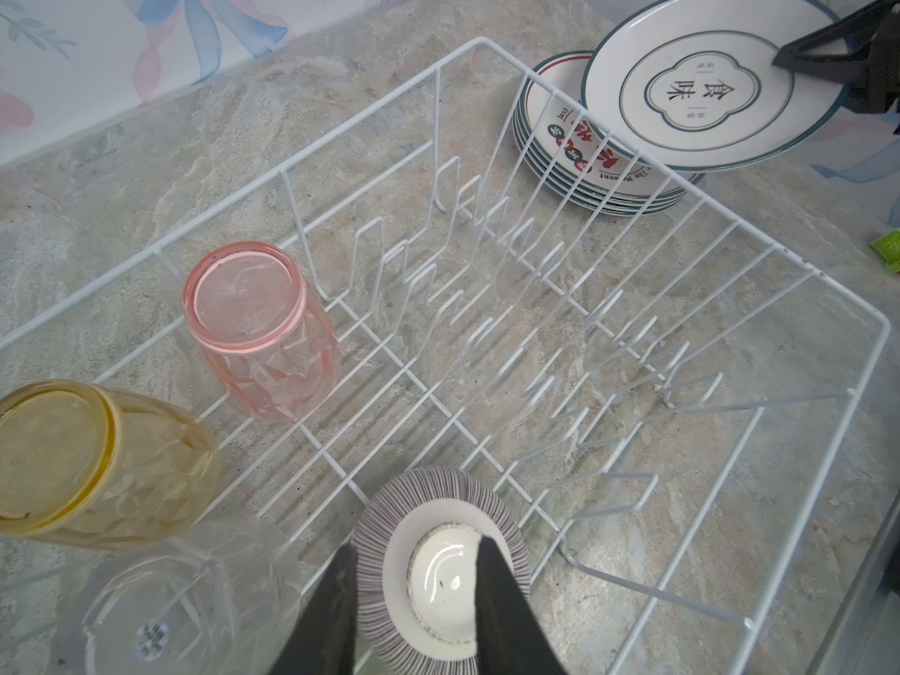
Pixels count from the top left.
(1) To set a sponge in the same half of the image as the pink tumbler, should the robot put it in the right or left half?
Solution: Left.
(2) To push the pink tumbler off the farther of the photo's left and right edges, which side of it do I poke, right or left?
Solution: Left.
